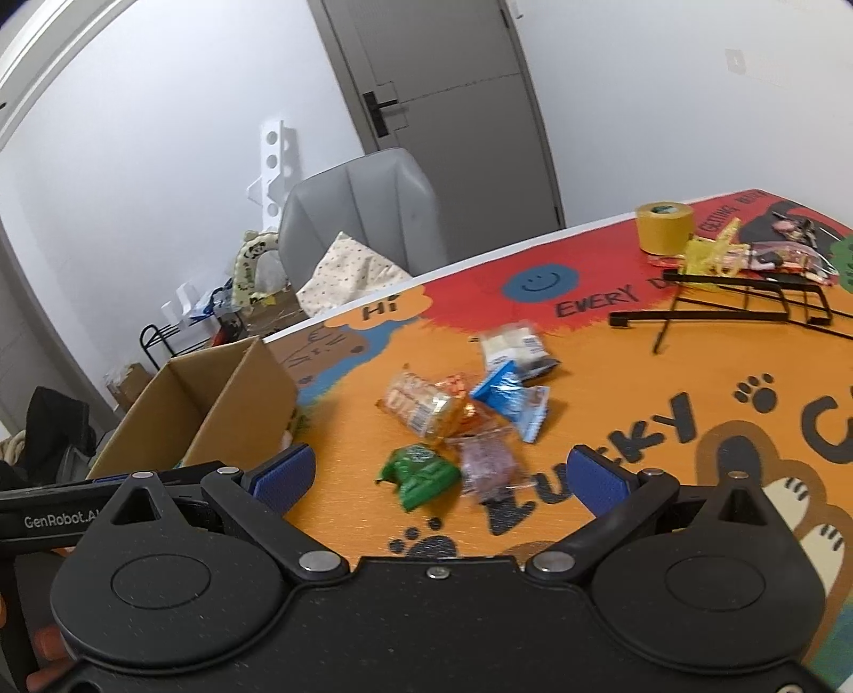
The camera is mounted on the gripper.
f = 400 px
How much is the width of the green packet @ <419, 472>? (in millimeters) Around 44 millimeters across.
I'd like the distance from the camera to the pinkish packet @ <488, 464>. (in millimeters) It's about 258 millimeters away.
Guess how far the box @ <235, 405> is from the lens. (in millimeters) It's 296 millimeters away.
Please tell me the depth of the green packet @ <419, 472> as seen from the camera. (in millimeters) It's about 261 millimeters away.
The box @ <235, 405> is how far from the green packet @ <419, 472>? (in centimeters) approx 16.2 centimeters
